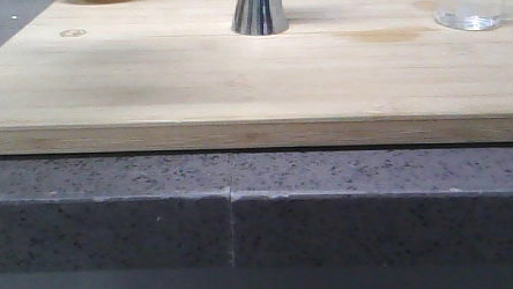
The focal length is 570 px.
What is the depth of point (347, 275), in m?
0.286
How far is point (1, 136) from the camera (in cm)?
26.5
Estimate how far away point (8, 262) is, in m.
0.253
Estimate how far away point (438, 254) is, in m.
0.255
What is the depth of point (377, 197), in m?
0.244
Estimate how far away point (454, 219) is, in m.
0.248
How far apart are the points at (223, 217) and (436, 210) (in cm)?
9.2
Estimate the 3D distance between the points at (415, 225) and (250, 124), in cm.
8.7
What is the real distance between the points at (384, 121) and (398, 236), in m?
0.053
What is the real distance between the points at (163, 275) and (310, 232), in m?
0.084
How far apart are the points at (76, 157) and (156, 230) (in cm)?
5.6
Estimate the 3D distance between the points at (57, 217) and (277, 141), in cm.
10.4
